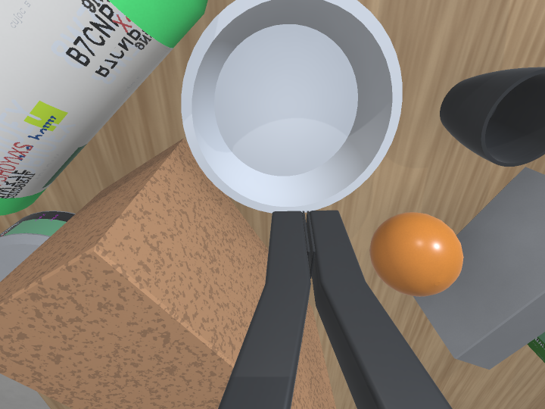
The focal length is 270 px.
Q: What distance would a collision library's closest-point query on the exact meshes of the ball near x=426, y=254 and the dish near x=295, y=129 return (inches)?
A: 1.8 inches
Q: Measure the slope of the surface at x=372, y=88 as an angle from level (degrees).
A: 75 deg
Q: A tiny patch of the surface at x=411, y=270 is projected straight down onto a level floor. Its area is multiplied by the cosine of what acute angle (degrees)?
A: 36 deg
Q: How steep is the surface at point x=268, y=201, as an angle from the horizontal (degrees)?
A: 81 deg
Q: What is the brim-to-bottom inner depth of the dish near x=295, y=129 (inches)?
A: 1.1 inches
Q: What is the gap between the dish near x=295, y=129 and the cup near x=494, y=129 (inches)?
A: 1.4 inches
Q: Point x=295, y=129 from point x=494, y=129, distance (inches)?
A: 4.7 inches
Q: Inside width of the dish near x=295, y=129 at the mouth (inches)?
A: 3.9 inches
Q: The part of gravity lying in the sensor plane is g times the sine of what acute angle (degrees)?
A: 29 deg
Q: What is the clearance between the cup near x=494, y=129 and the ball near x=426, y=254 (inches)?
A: 1.8 inches
